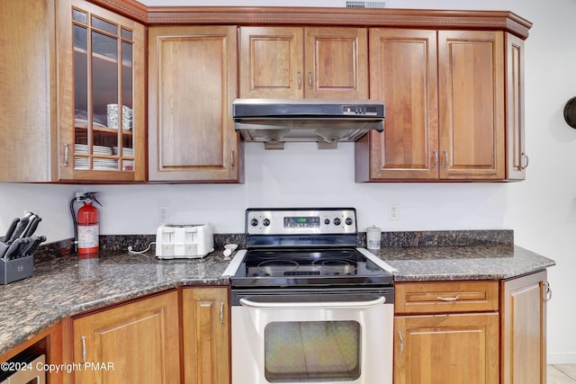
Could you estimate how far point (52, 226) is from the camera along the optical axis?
1692 millimetres

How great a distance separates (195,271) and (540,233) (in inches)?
94.1

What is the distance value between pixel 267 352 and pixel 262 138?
118cm

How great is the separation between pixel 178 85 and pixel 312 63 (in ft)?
2.53

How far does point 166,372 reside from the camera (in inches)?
50.3

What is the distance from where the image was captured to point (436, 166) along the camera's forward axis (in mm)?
1700

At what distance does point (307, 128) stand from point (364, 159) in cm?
42

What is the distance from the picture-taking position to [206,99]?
5.39 feet

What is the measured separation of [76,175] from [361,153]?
5.07 feet

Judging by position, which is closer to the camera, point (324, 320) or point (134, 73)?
point (324, 320)

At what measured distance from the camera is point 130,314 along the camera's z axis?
1.17 m

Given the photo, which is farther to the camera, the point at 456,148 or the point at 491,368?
the point at 456,148

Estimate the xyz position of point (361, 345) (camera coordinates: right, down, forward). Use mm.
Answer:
(332, 697, 1319)

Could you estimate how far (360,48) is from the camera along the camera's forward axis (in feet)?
5.49

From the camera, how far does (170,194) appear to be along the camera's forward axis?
6.47ft

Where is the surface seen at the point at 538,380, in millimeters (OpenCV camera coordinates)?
(1331, 1004, 1548)

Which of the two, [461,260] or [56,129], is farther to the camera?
[461,260]

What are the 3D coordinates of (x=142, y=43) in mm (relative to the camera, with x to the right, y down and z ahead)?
(-802, -819, 1608)

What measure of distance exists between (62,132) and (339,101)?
4.33ft

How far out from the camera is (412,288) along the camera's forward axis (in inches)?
53.7

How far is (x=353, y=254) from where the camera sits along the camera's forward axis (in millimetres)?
1774
